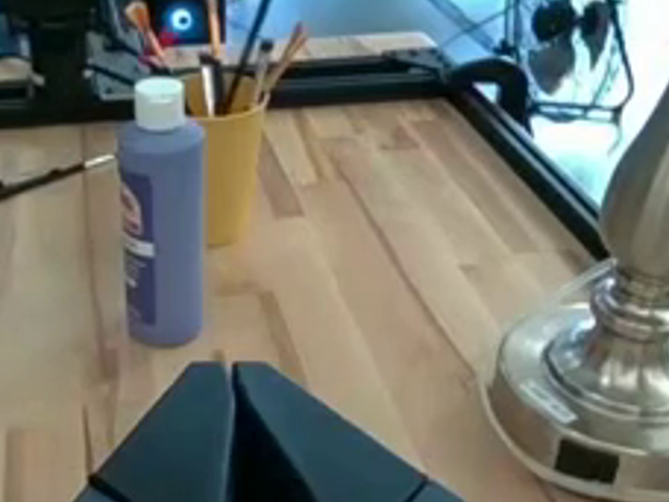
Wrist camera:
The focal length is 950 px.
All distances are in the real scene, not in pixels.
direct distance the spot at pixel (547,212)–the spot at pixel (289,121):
249 millimeters
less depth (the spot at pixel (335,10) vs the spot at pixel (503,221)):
the spot at pixel (503,221)
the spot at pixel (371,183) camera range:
785 millimeters
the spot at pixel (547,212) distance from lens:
761 millimeters
